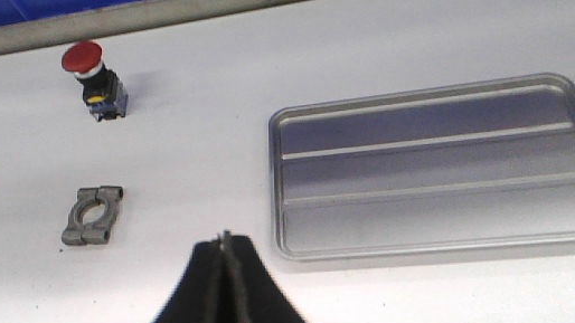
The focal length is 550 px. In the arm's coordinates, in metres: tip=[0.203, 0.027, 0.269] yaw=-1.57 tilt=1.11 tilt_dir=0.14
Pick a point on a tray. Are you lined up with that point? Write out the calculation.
Tray: at (456, 168)
Going straight down, the gripper lands: below the picture
Error right in the picture: about 0.107 m
Error up in the picture: about 0.197 m
Picture right, in the arm's axes = (cos(yaw), sin(yaw)) = (cos(-1.57), sin(-1.57)) = (0.001, -1.000)
Picture up, in the arm's axes = (-sin(yaw), cos(yaw)) = (1.000, 0.001)
Move = error right * picture right + error up * picture up = 0.107 * (0.001, -1.000) + 0.197 * (1.000, 0.001) = (0.197, -0.107) m
Target = tip + move = (0.203, 0.027) + (0.197, -0.107) = (0.400, -0.080) m
Distance to move = sqrt(0.197^2 + (-0.107)^2) = 0.224 m
Lined up (within 0.02 m)? 0.224 >= 0.02, so no
